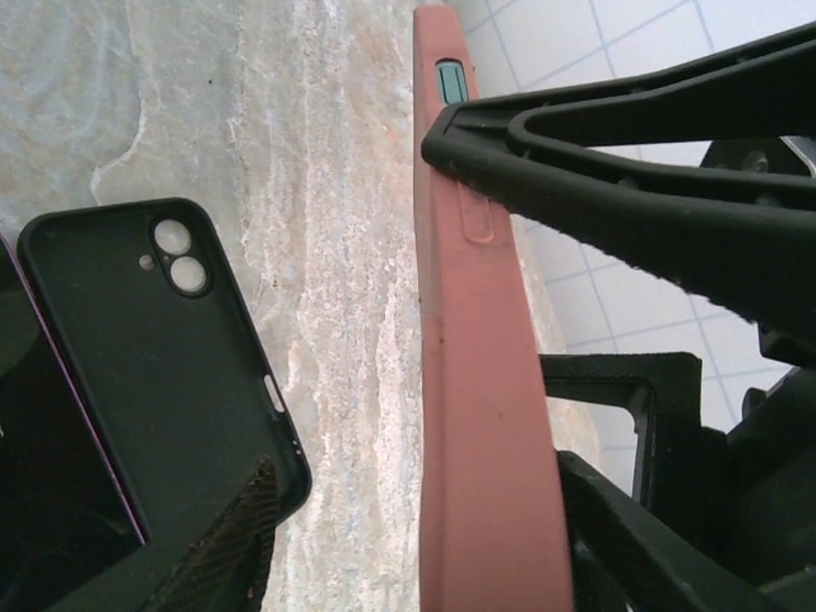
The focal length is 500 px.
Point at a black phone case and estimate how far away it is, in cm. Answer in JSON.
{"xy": [168, 366], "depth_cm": 20.3}
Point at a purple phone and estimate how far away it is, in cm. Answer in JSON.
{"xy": [69, 525], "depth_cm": 16.3}
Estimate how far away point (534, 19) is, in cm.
52.0
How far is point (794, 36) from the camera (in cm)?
7.2
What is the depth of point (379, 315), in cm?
31.3
